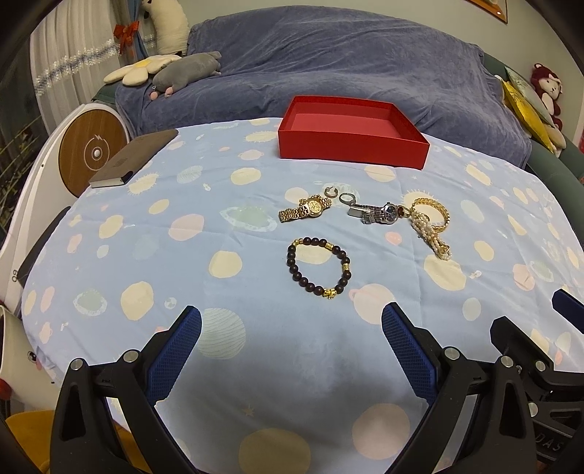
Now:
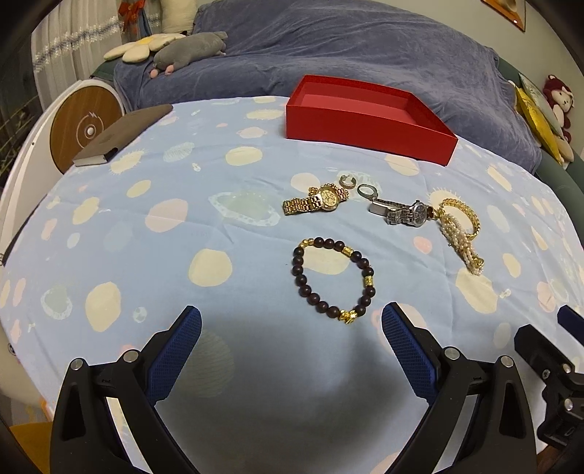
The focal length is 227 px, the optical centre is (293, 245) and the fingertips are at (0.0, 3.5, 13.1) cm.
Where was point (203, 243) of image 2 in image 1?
[218, 246]
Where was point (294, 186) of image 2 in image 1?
[287, 199]
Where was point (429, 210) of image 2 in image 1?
[400, 209]
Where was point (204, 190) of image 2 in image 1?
[215, 206]
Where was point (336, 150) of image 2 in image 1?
[322, 165]
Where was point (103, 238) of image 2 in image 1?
[131, 248]
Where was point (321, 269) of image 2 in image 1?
[309, 260]
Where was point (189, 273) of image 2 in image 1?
[209, 269]
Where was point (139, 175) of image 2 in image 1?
[158, 195]
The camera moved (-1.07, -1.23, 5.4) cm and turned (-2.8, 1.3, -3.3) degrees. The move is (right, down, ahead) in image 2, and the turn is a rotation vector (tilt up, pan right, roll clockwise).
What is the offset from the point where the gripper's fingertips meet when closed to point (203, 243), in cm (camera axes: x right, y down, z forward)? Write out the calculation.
Same point in image 1: (218, 246)
Lens distortion: too large to triangulate
Estimated depth ≈ 17.4 cm
Right of the camera ≈ -7.3 cm
Down from the camera ≈ -0.2 cm
From the fingertips = (right, down, depth) − fingertips = (-7.3, -0.2, 17.4) − (0.0, 3.5, 13.1) = (-7.3, -3.7, 4.3) cm
Between the fingers? no
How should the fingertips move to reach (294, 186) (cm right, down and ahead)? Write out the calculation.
Same point in image 1: (287, 199)
Lens distortion: small
Without the rotation = (287, 199) rotated by (2.8, -1.3, 3.3) degrees = (285, 187)
Parallax in x = 285 − 294 = -9 px, too small to triangulate
Estimated depth ≈ 21.7 cm
Right of the camera = (x − centre x) × depth / focal length = (294 − 293) × 21.7 / 227 = 0.1 cm
Down from the camera = (y − centre y) × depth / focal length = (186 − 245) × 21.7 / 227 = -5.6 cm
From the fingertips = (right, down, depth) − fingertips = (0.1, -5.6, 21.7) − (0.0, 3.5, 13.1) = (0.1, -9.1, 8.6) cm
Between the fingers? no
